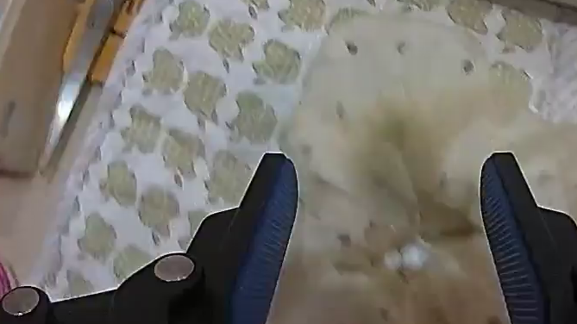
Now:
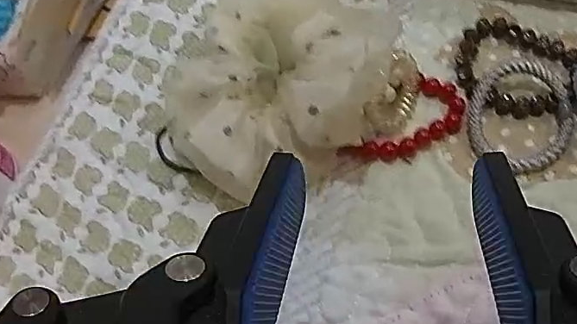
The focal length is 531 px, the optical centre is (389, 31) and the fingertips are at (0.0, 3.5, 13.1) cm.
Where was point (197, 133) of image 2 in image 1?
out of view
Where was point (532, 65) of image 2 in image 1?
out of view
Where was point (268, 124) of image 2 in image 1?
[410, 322]
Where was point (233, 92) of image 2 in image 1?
[346, 260]
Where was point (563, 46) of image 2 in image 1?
out of view
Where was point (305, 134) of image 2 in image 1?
out of view
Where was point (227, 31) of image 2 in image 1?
[328, 145]
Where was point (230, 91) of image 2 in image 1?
[341, 258]
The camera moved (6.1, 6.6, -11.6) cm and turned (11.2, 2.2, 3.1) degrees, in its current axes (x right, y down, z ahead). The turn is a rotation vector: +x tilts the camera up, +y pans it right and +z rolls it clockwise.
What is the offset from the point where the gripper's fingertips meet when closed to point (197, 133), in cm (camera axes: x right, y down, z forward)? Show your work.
Match in image 1: out of view, so can't triangulate
Depth by eye ≈ 22.8 cm
Right of the camera ≈ -8.7 cm
Down from the camera ≈ 4.7 cm
From the fingertips = (right, down, depth) − fingertips = (-8.7, 4.7, 22.8) − (0.0, 3.5, 13.1) = (-8.7, 1.2, 9.7) cm
Would closing now pinch that exact spot? no
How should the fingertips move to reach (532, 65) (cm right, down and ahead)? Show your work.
Match in image 1: out of view, so can't triangulate
Depth by eye ≈ 27.3 cm
Right of the camera ≈ 7.6 cm
Down from the camera ≈ 1.8 cm
From the fingertips = (right, down, depth) − fingertips = (7.6, 1.8, 27.3) − (0.0, 3.5, 13.1) = (7.6, -1.7, 14.2) cm
Would closing now pinch that exact spot? no
